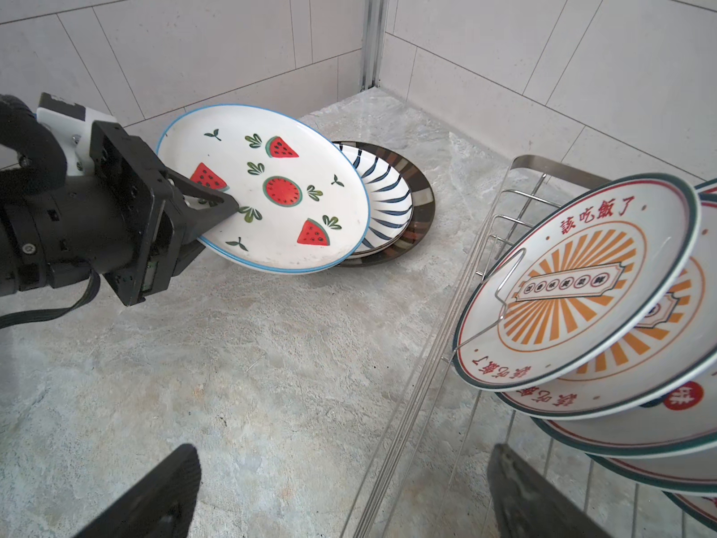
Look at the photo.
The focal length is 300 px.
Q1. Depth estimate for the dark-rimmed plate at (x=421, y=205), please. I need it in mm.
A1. Approx. 405mm.

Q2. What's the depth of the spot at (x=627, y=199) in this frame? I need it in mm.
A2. Approx. 230mm.

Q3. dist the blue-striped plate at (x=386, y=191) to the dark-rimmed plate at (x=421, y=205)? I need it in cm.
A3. Approx. 5.2cm.

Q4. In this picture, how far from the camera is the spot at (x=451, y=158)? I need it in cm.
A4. Approx. 50.9cm.

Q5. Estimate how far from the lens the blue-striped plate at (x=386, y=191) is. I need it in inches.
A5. Approx. 16.6in.

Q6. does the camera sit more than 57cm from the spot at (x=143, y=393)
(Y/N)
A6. N.

